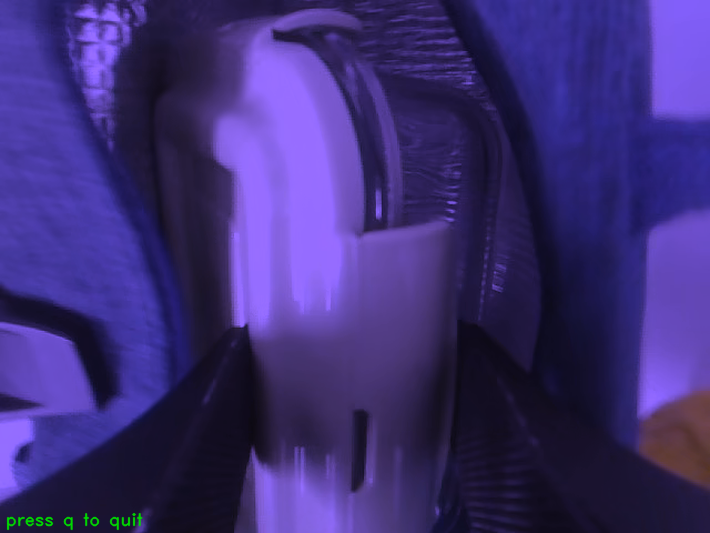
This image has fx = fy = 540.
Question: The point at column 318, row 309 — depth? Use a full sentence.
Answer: The point at column 318, row 309 sits 0.093 meters from the camera.

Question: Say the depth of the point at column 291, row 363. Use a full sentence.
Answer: The point at column 291, row 363 has a depth from the camera of 0.098 meters.

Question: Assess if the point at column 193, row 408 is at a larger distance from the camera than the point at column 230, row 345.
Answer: No

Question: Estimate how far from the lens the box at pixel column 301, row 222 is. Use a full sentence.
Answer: The distance from the camera to the box at pixel column 301, row 222 is 0.092 meters.

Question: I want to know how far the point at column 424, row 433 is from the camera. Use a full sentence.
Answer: The camera's distance to the point at column 424, row 433 comes out to 0.103 meters.

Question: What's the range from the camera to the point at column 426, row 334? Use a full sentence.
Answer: The point at column 426, row 334 lies at roughly 0.098 meters from the camera.

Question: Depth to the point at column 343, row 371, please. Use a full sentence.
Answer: The scene depth at the point at column 343, row 371 is 0.095 meters.

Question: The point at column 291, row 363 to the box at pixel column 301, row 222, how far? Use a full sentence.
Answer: The point at column 291, row 363 and the box at pixel column 301, row 222 are 0.026 meters apart.

